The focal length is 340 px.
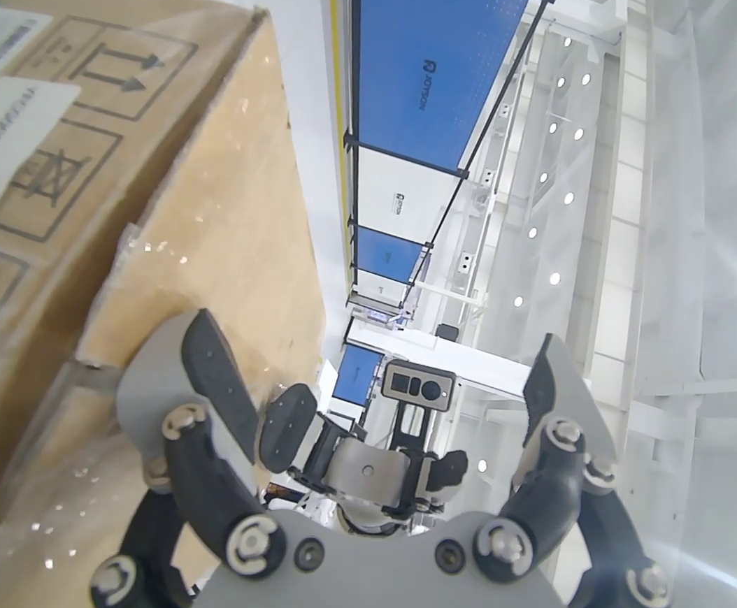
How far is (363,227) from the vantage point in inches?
168.35

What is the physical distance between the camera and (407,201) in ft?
11.708

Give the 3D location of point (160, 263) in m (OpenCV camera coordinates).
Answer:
(-0.055, -0.011, 0.089)

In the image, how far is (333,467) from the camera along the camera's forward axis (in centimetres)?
23.5

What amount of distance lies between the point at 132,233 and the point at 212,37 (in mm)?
64

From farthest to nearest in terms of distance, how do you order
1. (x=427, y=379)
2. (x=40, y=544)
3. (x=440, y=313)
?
(x=440, y=313)
(x=427, y=379)
(x=40, y=544)

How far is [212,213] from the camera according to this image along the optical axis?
4.18 inches

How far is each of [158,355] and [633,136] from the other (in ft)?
24.366

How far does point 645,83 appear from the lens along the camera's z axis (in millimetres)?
5402

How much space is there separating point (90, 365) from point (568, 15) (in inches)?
333.22

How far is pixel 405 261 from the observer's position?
4674 mm

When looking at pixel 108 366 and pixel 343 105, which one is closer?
pixel 108 366

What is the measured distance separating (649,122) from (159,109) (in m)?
7.671

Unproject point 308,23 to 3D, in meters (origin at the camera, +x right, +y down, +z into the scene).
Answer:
(-0.320, -1.464, 1.751)

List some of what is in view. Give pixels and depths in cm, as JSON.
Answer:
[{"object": "cardboard", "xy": [203, 161], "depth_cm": 9.5}]

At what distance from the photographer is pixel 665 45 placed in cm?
520.7

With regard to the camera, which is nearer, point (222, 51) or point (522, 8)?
point (222, 51)

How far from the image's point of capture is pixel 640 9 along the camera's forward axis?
561.9 cm
